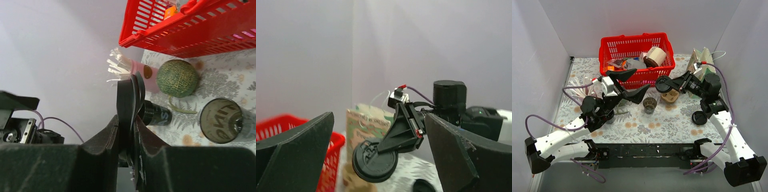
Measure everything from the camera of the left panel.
Question: Find the distance between the spot at pixel (210,86) and the camera. Tell me briefly.
Answer: 440 mm or so.

Question: Determine whether the green melon seen at (177,79) or the black lid seen at (127,100) is closer to the camera. Answer in a sentence.
Answer: The black lid is in front.

Question: Distance from camera: which is greater, the spot at pixel (125,15) or the spot at pixel (224,161)? Answer in a sentence.
Answer: The spot at pixel (125,15) is deeper.

Question: Which of the spot at pixel (152,86) and the black cylinder seen at (156,113) is the camera farther from? Tell me briefly.
Answer: Probably the spot at pixel (152,86).

Question: Distance, the white fringe seen at (128,67) to the green melon seen at (177,79)? Answer in a sentence.
Answer: The distance is about 202 mm.

Question: Which lies at the greater depth: the white fringe seen at (128,67) or the spot at pixel (192,92)? Answer in a sentence.
Answer: I think the white fringe seen at (128,67).

Question: From the camera, how far is the spot at pixel (242,54)? Answer in a sentence.
Answer: It's roughly 378 mm from the lens.

